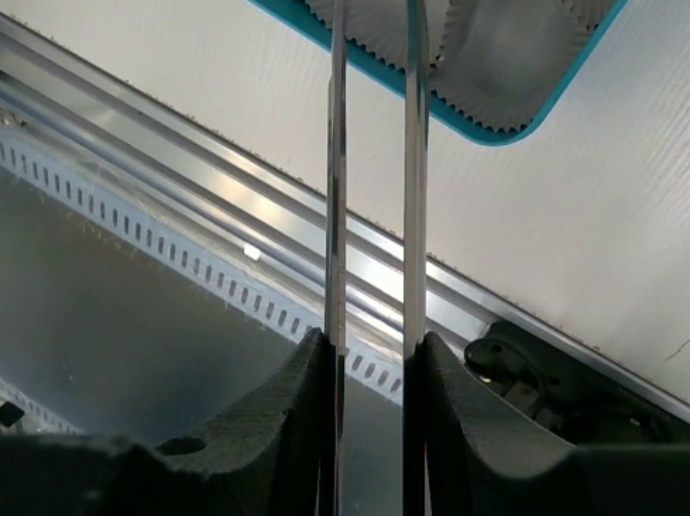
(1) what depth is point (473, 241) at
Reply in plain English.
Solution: Estimated at 31.5 cm.
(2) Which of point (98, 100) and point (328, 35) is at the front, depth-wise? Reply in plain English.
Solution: Point (328, 35).
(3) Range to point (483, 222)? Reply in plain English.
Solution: It's 30.6 cm away.
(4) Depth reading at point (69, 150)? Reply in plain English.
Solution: About 42.4 cm from the camera.
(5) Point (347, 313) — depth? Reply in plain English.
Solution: About 38.7 cm.
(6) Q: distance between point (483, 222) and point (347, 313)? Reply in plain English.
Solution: That's roughly 12.5 cm.
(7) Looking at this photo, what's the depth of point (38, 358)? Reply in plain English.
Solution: 62.8 cm, roughly.
